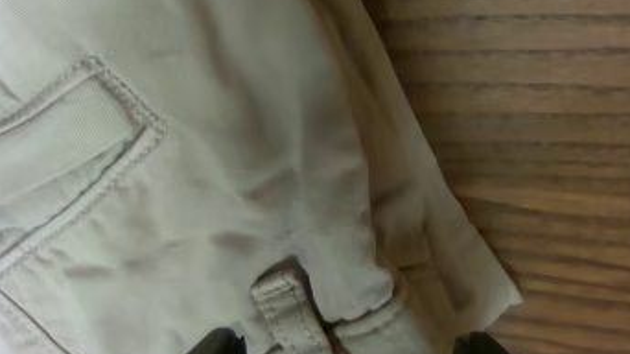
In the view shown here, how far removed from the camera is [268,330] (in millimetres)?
186

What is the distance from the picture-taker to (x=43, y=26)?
0.539ft

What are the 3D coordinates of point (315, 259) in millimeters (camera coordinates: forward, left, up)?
(172, -1, -23)

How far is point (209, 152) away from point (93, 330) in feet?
0.245

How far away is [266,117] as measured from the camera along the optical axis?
162 mm

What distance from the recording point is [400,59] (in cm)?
16.0

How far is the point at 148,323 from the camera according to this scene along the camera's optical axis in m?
0.194

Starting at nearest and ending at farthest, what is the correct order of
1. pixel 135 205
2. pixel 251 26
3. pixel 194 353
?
pixel 194 353 → pixel 251 26 → pixel 135 205

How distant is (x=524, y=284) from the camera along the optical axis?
180 mm

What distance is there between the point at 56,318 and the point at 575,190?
6.45 inches

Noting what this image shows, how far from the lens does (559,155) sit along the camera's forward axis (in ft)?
0.539

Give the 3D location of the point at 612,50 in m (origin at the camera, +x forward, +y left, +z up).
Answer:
(0.153, -0.079, 0.033)

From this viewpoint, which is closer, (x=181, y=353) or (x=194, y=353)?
(x=194, y=353)

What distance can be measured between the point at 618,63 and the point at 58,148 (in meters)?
0.158

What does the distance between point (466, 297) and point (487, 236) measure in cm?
2.0

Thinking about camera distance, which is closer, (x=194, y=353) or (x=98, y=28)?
(x=194, y=353)

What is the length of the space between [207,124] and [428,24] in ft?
0.215

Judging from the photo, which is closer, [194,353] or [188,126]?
[194,353]

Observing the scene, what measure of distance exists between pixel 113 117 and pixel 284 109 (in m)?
0.050

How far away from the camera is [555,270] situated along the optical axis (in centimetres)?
17.7

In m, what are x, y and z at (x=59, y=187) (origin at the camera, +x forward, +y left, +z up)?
(0.180, 0.075, -0.003)

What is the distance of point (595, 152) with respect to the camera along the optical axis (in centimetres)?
16.3

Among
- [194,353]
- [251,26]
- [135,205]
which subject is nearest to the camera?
[194,353]
